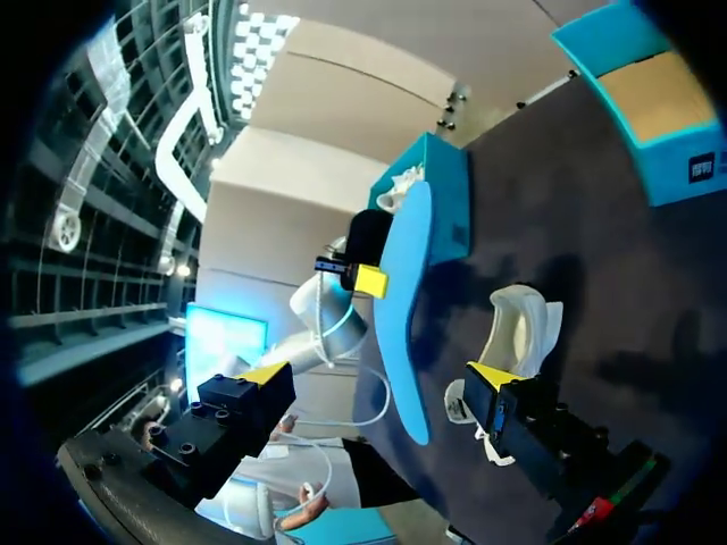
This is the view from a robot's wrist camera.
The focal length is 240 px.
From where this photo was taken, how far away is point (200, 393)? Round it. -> It's about 6 cm away.
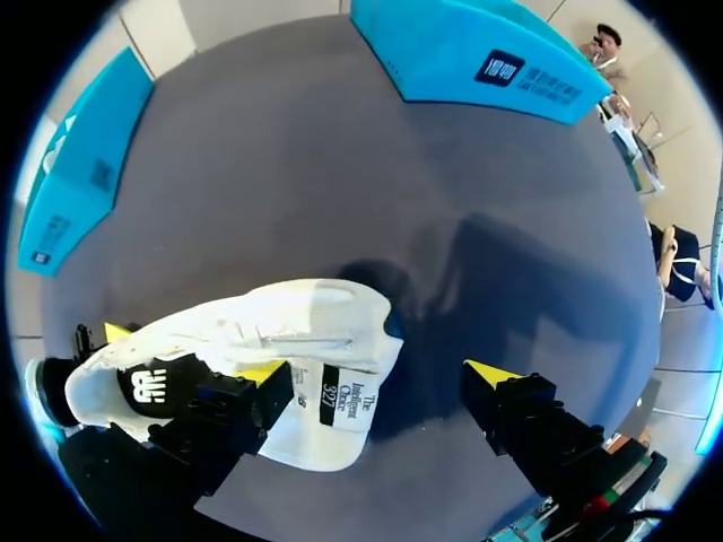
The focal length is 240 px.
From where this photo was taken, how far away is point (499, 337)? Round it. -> It's about 20 cm away.
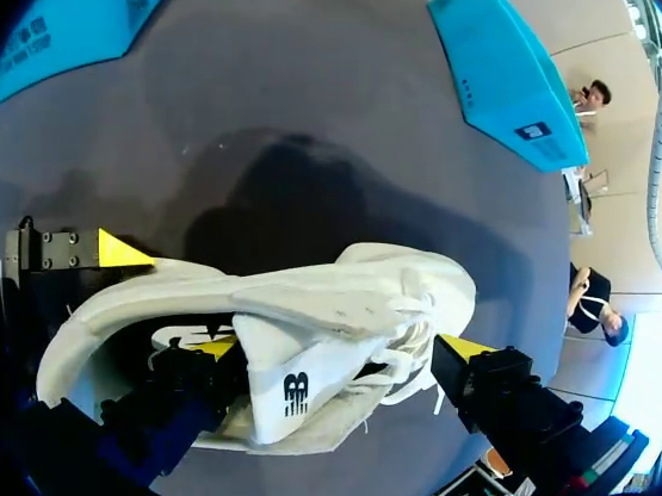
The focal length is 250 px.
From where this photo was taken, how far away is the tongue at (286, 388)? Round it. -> It's about 7 cm away.
